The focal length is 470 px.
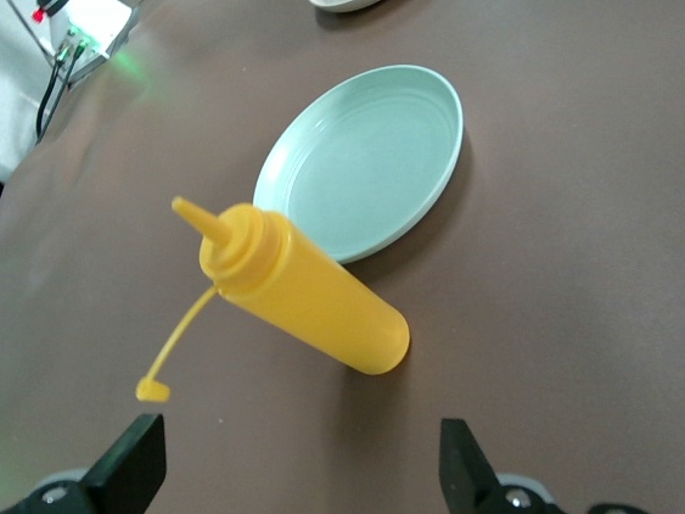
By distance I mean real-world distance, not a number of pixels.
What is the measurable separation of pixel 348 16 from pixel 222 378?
431 millimetres

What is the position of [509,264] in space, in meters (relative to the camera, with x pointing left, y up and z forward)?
(-0.105, -0.005, 0.296)

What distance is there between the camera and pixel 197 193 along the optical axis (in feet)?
1.801

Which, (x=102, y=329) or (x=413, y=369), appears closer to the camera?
(x=413, y=369)

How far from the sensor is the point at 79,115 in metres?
0.953

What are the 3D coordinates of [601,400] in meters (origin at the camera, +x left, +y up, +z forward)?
(-0.130, -0.072, 0.235)

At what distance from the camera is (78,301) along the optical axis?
1.906ft

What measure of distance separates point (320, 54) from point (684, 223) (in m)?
0.421

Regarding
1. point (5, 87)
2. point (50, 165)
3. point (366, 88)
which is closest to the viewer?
point (366, 88)

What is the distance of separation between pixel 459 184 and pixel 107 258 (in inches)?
18.05

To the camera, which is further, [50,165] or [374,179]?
[50,165]

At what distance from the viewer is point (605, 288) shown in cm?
25.9

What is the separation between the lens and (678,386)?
222 millimetres

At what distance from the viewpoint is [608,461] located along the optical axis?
0.222 metres

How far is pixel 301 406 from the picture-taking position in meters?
0.330

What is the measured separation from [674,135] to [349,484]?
11.18 inches

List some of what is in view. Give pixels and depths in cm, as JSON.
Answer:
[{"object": "yellow mustard bottle", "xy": [310, 301], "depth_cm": 23.4}]

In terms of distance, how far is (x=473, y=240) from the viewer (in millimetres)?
318
